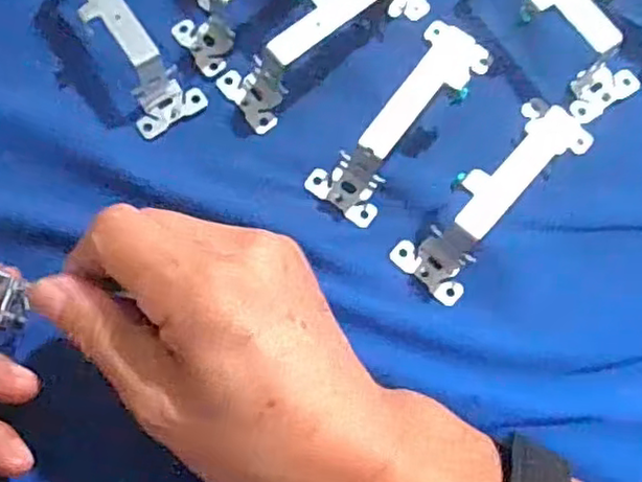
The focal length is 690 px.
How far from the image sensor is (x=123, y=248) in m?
0.21

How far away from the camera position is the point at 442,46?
0.992 feet

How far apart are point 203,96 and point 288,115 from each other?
40mm

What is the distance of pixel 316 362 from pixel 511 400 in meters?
0.11

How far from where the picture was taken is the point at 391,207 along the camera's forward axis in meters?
0.31

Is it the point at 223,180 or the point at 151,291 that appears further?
the point at 223,180

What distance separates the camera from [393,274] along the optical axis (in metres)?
0.30

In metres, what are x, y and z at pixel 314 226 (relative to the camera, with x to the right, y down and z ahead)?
(-0.003, -0.006, 0.302)

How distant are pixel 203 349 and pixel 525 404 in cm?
14.9

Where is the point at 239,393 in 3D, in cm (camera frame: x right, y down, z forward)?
(-2.4, 4.6, 20.5)

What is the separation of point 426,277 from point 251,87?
0.12 metres

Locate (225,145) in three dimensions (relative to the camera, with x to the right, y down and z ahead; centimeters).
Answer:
(-4.3, -4.3, 30.8)

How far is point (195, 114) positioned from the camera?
1.015ft

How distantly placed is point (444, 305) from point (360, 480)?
0.333 feet

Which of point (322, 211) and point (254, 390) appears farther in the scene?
point (322, 211)

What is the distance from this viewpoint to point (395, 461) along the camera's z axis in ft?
0.72

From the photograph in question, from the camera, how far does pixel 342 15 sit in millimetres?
302

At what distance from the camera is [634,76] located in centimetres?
33.8

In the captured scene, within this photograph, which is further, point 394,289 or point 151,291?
point 394,289

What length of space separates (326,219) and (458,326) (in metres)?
0.07

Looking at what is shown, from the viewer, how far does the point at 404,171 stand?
307 millimetres
